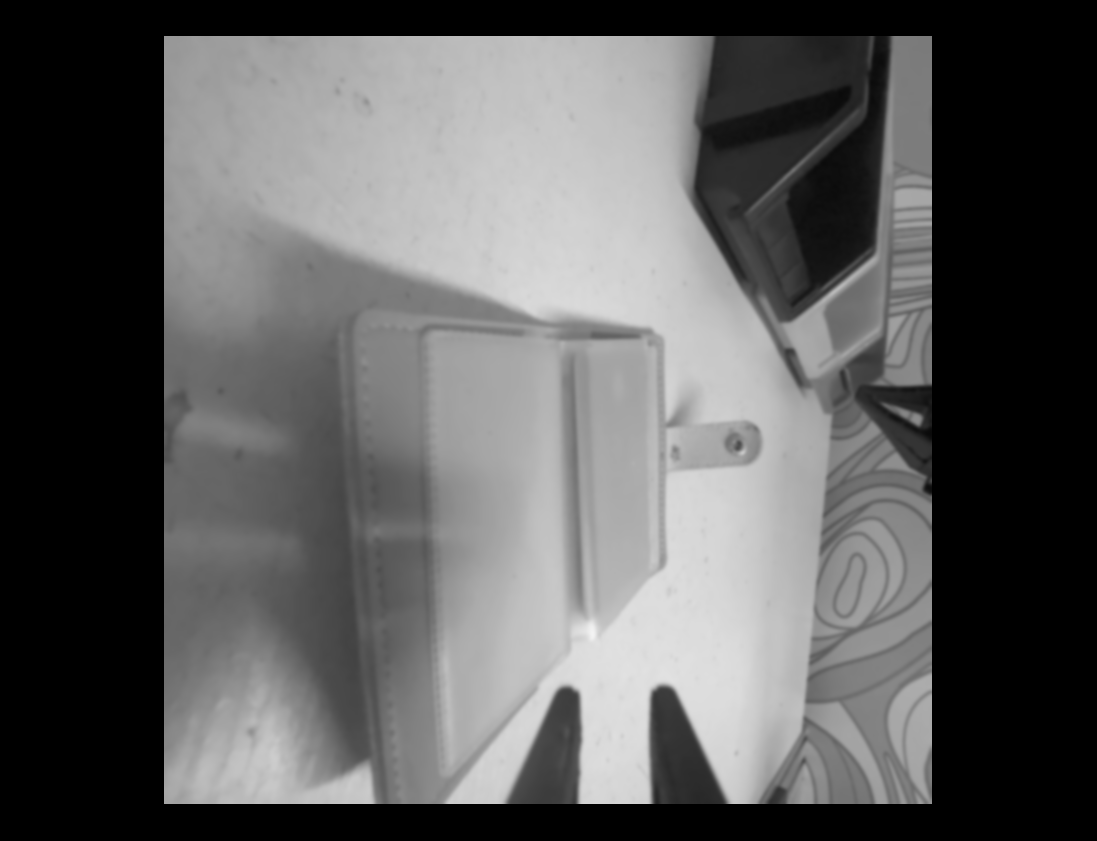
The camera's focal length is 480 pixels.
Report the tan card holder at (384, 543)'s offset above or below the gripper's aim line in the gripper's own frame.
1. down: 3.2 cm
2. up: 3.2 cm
2. up: 3.2 cm
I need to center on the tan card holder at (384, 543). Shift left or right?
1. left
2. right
1. left
